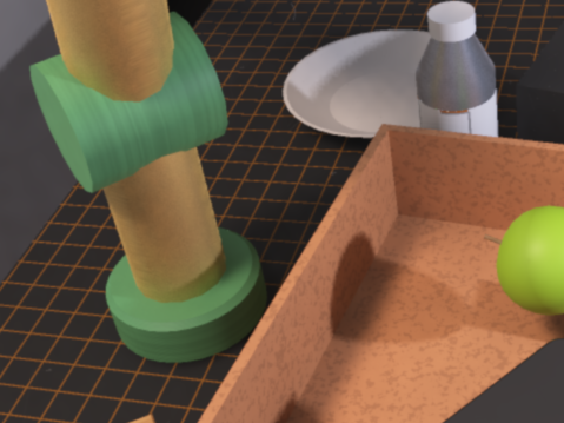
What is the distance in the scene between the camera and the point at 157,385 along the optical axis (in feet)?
2.059

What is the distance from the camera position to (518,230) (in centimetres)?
54.7

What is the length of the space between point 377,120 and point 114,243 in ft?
0.746

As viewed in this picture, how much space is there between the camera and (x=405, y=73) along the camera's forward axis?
2.817 feet

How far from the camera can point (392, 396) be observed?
1.917 feet

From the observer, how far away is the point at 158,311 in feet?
2.060

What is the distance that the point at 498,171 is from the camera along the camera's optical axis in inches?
25.70

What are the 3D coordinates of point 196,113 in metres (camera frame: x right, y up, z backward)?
(-0.046, 0.053, -0.556)

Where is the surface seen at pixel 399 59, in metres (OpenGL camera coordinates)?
(0.101, 0.130, -0.868)

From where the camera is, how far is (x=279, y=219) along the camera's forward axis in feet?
2.416

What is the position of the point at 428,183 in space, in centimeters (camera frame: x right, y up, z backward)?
(9.9, 1.9, -68.4)

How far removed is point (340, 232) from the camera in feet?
2.030

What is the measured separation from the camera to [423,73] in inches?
25.99
